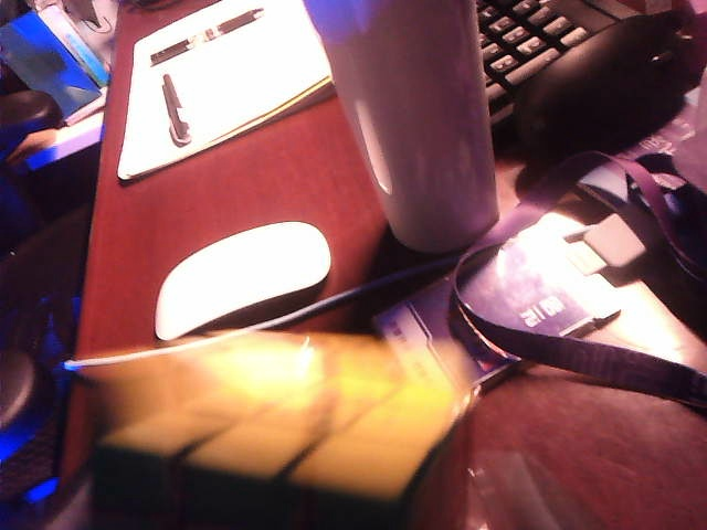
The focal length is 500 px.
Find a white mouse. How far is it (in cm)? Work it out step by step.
Location: (244, 276)
Opposite edges: (157, 305), (329, 253)
Span in pixels = √((329 − 157)² + (305 − 253)²) = 180 px
Real span ≈ 11.4 cm
Depth = focal length × real span / span in pixels = 500 × 11.4 / 180 = 31.7 cm
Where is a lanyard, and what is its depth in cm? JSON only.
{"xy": [529, 293], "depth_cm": 24.3}
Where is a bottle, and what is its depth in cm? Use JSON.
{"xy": [413, 122], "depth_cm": 21.5}
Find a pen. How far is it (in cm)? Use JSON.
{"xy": [234, 22], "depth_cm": 57.6}
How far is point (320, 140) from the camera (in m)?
0.389
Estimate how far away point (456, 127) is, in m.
0.222
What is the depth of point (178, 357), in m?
0.290
